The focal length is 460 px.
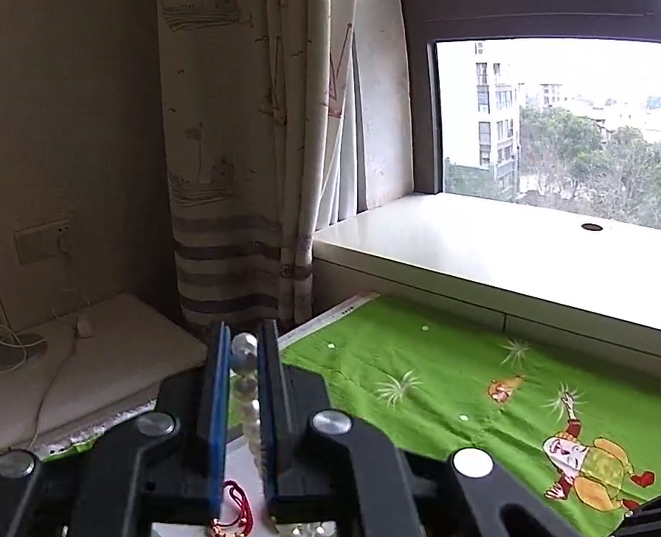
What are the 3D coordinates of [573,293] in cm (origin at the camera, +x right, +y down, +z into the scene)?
(35.5, 4.4, 59.3)

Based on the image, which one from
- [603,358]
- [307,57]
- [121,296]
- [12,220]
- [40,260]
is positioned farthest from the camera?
[121,296]

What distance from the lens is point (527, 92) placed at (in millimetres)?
906

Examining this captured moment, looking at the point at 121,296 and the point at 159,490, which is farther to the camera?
the point at 121,296

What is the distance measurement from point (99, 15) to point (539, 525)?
1205 millimetres

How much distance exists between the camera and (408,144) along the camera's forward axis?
42.92 inches

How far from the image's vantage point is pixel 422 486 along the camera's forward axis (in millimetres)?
73

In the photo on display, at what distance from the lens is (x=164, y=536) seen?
0.34 m

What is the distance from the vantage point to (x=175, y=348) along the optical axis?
905 millimetres

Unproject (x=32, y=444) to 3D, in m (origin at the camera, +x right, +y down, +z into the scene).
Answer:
(-0.497, 0.325, 0.624)

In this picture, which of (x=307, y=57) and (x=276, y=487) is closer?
(x=276, y=487)

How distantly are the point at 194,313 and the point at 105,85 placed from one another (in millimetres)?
606

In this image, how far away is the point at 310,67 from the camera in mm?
675

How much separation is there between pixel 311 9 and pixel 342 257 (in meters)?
0.43

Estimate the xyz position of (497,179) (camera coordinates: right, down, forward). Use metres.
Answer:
(0.410, -0.202, 1.034)

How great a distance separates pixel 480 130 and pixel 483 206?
0.598ft

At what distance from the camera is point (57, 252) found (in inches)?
38.45

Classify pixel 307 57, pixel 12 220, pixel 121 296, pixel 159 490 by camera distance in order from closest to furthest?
pixel 159 490 < pixel 307 57 < pixel 12 220 < pixel 121 296

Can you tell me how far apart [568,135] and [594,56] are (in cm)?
18.6

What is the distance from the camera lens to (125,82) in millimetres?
991

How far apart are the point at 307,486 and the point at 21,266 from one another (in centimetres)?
111.1

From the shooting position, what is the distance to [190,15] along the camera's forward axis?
81.8cm

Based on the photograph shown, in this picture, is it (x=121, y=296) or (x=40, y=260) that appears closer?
(x=40, y=260)
